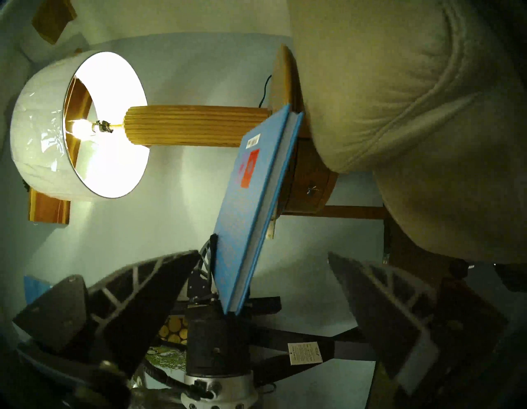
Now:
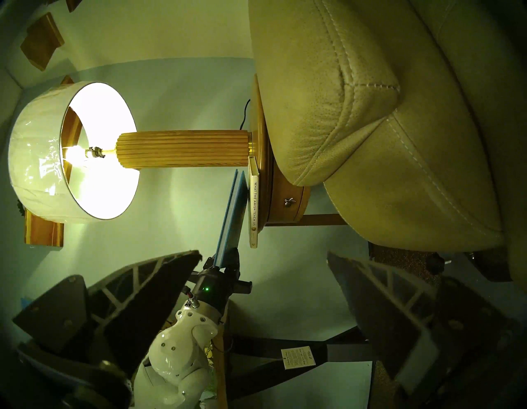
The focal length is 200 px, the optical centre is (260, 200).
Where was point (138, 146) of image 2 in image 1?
[148, 121]
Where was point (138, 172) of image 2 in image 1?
[147, 150]
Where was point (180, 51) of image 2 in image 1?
[198, 24]
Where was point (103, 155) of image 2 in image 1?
[111, 130]
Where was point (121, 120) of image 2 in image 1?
[131, 92]
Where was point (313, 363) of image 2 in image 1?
[320, 360]
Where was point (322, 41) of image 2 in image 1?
out of view
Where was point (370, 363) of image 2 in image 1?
[373, 362]
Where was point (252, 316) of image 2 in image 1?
hidden
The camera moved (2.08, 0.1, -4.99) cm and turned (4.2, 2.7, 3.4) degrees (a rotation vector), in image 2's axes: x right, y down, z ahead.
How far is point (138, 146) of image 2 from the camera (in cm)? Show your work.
Match in image 1: (148, 121)
Lens distortion: too large to triangulate
Depth by eye ≈ 57.6 cm
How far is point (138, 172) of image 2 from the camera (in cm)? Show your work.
Match in image 1: (147, 150)
Lens distortion: too large to triangulate
Depth by eye ≈ 82.0 cm
